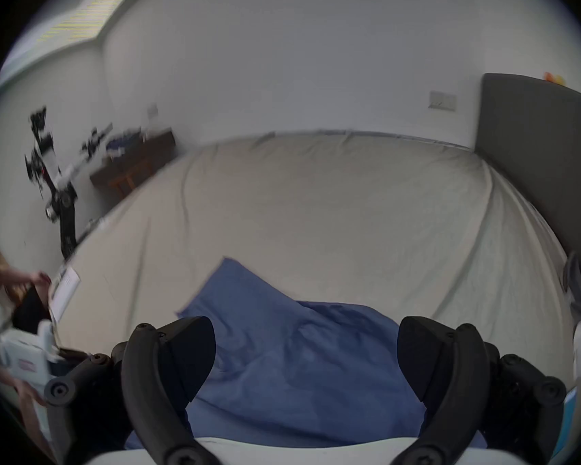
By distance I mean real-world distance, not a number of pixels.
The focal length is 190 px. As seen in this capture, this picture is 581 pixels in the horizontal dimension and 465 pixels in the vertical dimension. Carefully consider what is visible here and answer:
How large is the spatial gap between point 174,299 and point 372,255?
0.380m

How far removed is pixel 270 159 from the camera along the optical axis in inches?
28.60

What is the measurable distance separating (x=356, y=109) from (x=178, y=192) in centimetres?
100.2

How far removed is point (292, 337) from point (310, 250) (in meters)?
0.165

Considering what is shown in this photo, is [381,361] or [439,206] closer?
[381,361]

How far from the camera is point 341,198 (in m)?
0.469

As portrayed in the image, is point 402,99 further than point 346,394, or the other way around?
point 402,99

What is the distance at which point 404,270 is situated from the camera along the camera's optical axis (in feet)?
0.950

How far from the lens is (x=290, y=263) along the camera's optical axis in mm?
344

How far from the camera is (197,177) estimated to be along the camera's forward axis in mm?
736

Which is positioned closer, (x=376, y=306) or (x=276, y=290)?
(x=376, y=306)

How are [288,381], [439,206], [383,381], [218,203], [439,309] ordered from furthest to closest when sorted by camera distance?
[218,203] > [439,206] > [439,309] > [288,381] > [383,381]

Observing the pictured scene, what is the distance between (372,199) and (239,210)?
340 millimetres

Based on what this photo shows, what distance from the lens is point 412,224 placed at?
36.3 cm

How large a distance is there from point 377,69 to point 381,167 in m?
0.687

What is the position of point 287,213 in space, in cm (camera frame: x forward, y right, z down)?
(45.3, -0.8, -4.3)

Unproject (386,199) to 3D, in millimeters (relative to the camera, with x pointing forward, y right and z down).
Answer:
(442, 240, -84)

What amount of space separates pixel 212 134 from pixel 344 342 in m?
1.557

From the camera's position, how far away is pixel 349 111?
94.4 cm

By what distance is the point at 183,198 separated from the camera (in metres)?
0.612

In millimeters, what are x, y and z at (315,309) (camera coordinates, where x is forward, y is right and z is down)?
(269, 36, 113)

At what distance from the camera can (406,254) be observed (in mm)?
312

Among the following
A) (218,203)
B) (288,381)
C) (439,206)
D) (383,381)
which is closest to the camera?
(383,381)
